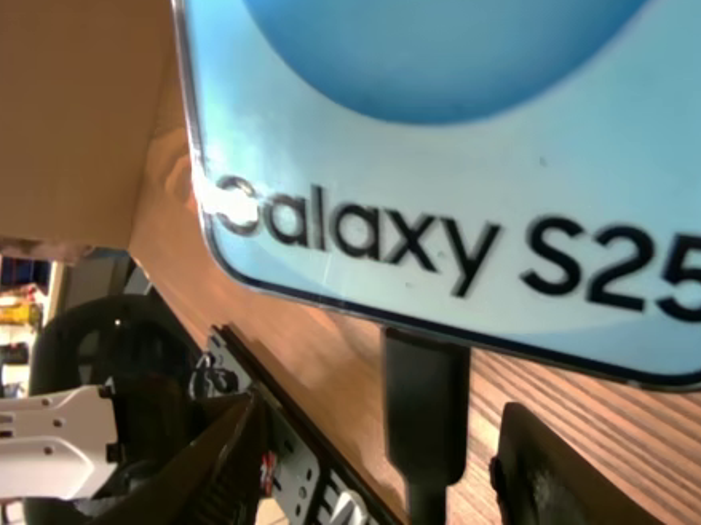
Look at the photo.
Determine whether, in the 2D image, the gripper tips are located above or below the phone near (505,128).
below
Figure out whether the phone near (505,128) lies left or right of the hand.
right
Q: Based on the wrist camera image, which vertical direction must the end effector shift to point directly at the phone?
up
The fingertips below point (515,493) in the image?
no
